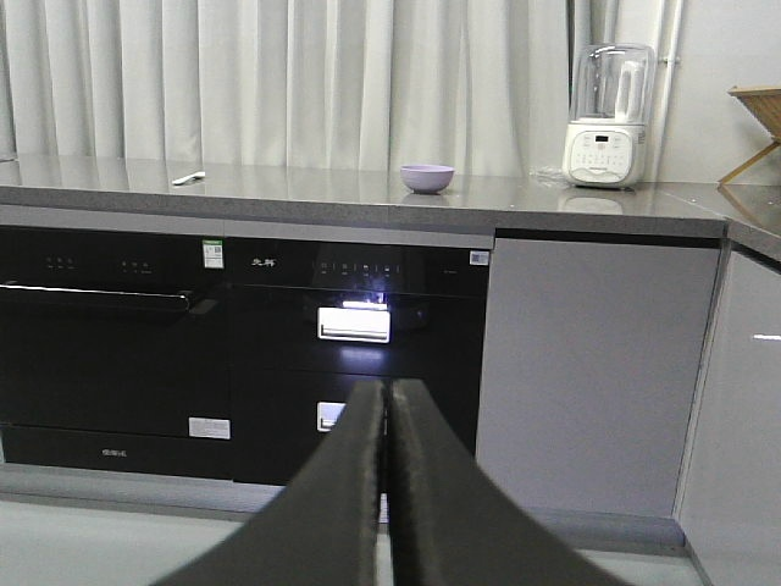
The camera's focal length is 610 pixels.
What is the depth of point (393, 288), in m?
1.342
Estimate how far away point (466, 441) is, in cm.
143.8
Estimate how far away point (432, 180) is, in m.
1.399
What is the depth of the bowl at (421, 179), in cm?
143.6
